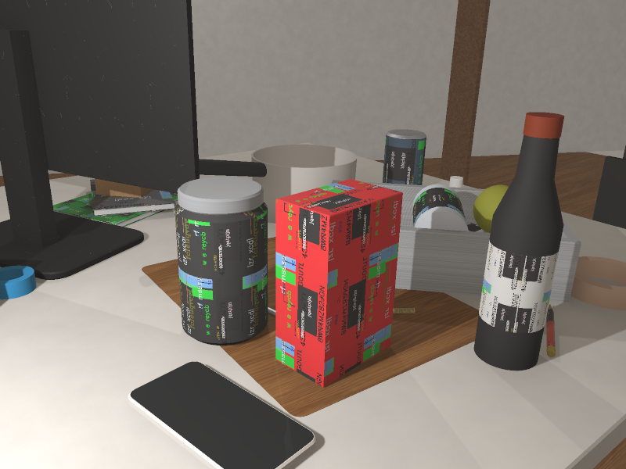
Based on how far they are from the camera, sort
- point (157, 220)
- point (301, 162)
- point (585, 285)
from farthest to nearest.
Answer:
point (301, 162) → point (157, 220) → point (585, 285)

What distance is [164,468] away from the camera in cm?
40.6

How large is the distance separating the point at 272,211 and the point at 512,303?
0.454 metres

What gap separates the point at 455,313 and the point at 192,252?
0.296 meters

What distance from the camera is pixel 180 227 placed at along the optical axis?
526 millimetres

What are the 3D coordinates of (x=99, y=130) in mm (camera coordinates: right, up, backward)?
(-253, 123, -679)

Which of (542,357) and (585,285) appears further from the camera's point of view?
(585,285)

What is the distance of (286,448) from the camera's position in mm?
416

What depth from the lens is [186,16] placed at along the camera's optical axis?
57.8cm

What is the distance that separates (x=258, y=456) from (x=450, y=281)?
34.8cm

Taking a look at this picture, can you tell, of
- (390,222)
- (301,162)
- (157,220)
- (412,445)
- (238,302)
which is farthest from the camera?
(301,162)

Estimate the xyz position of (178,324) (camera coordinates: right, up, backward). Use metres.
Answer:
(-0.140, -0.094, -0.595)

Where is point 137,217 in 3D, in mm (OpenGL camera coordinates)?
(-273, 26, -888)

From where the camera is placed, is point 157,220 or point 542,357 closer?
point 542,357

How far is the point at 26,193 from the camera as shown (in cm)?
73.2

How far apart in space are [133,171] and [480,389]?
451mm

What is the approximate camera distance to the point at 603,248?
32.51 inches

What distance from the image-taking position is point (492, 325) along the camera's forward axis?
52.7 cm

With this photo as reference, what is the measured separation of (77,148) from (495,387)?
0.549 metres

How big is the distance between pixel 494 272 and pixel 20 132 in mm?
577

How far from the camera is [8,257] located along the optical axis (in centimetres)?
72.1

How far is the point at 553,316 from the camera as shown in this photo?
62.1cm

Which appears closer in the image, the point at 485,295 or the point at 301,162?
the point at 485,295
